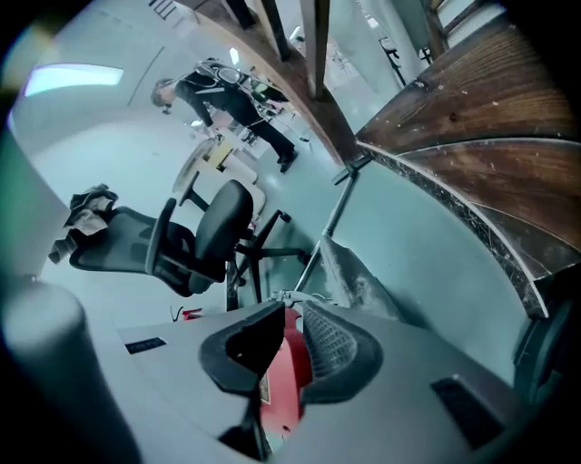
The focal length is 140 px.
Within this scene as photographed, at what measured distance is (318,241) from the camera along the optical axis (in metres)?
0.728

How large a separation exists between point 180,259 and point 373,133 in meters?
0.922

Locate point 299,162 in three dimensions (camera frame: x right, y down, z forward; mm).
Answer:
(65, -696, 1260)

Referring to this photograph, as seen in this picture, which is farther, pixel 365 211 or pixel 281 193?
pixel 281 193

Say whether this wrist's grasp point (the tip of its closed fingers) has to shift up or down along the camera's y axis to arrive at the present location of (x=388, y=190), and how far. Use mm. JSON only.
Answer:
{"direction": "up", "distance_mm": 259}

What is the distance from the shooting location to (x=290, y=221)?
95.8cm

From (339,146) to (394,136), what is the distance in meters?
0.343

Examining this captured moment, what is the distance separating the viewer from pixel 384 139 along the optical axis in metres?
0.468

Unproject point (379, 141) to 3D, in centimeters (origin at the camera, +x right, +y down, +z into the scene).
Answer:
(41.4, -43.9, 52.1)

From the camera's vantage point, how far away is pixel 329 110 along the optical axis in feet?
1.762

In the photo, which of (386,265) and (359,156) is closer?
(386,265)

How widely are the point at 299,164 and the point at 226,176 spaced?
67.7 cm

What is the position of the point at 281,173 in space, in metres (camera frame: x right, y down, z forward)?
(-0.114, -0.647, 1.410)

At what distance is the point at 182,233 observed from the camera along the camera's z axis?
0.729m

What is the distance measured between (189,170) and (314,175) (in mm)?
965

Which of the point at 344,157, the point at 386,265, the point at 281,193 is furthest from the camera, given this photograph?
the point at 281,193

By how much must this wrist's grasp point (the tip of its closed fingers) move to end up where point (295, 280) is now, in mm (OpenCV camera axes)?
(23, 205, 619)

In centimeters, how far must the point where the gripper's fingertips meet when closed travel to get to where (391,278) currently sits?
50.5

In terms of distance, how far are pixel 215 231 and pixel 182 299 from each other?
2.133 feet

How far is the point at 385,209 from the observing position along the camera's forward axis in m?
0.549

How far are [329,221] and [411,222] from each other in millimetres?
381

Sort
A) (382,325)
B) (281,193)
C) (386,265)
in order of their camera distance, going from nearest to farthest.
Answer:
(382,325), (386,265), (281,193)

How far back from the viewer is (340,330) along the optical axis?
0.206ft

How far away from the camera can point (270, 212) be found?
120.6cm

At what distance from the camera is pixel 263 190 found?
1.524 m

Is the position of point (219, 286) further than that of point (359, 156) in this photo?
Yes

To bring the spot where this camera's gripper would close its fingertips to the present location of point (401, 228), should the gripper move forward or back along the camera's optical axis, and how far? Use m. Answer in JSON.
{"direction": "forward", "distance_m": 0.364}
